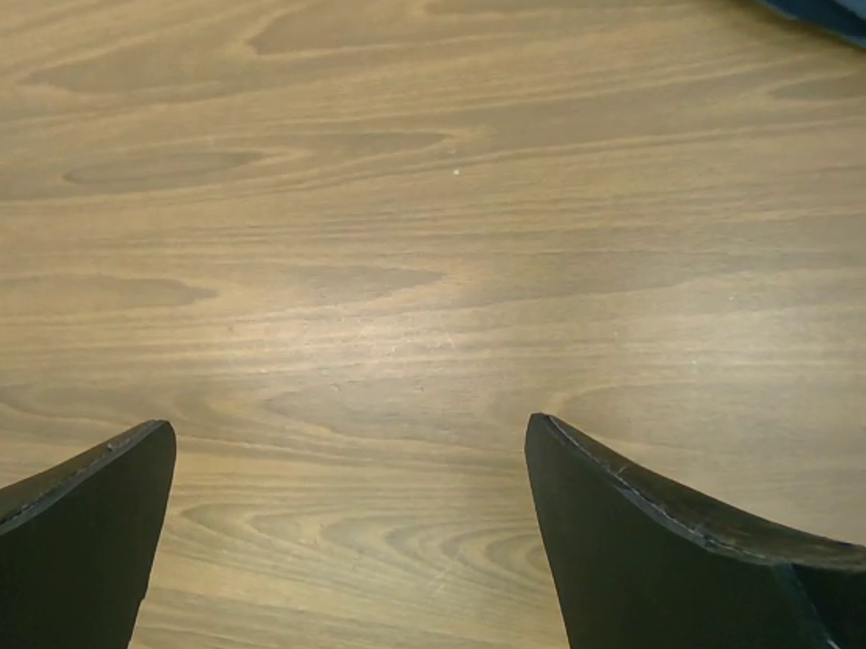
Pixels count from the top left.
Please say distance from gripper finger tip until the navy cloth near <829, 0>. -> 10.9 in
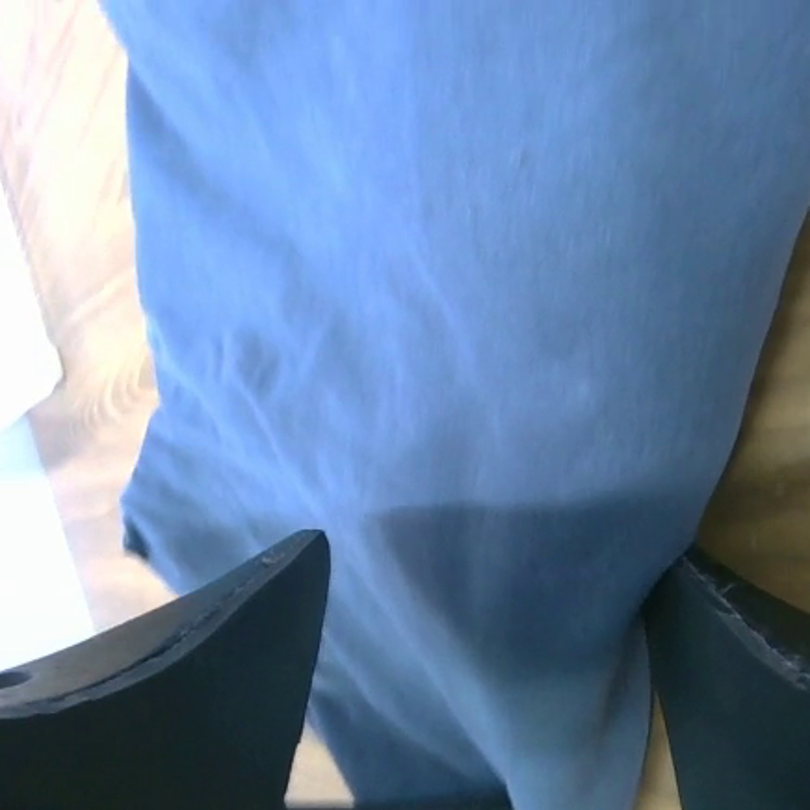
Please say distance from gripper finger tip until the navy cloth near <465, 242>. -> 2.3 in
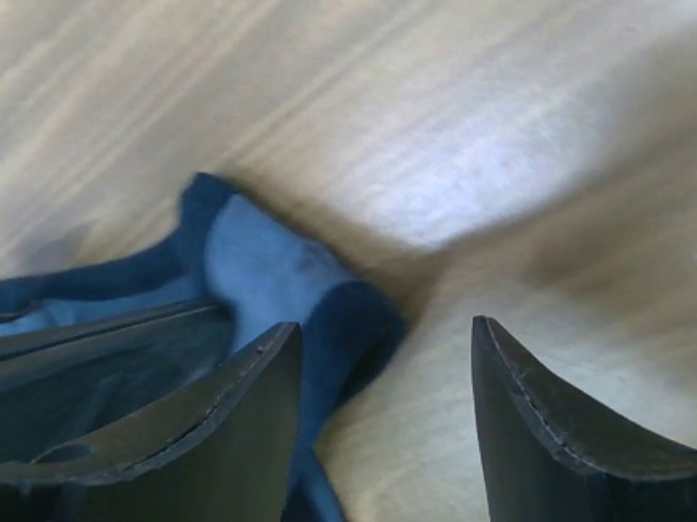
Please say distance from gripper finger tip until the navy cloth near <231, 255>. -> 2.6 in
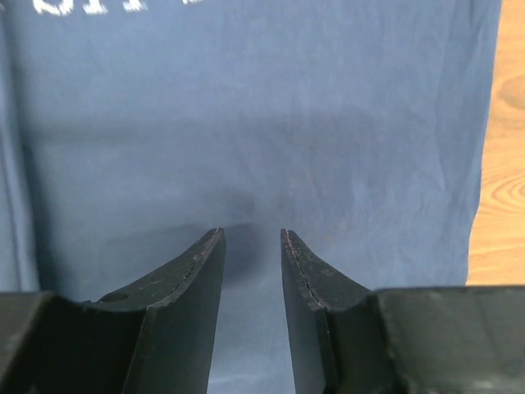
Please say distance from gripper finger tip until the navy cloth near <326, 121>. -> 3.0 in
